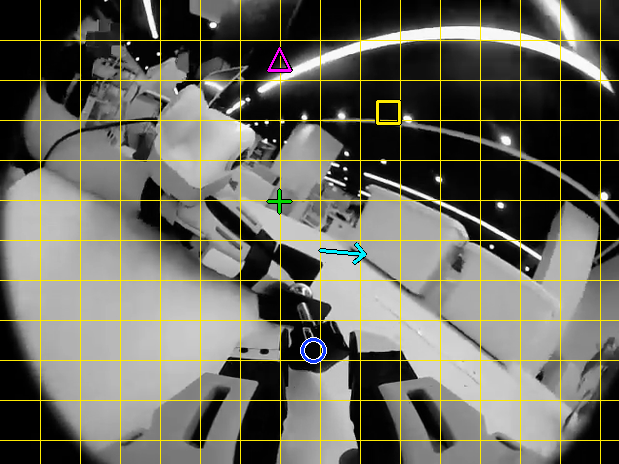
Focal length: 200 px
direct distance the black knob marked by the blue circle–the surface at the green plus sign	387.3 centimetres
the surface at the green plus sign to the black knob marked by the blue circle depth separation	374.1 centimetres
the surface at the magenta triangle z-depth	250.4 centimetres
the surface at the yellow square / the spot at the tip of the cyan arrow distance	331.3 centimetres
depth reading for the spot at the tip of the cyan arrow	78.9 centimetres
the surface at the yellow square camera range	301.7 centimetres
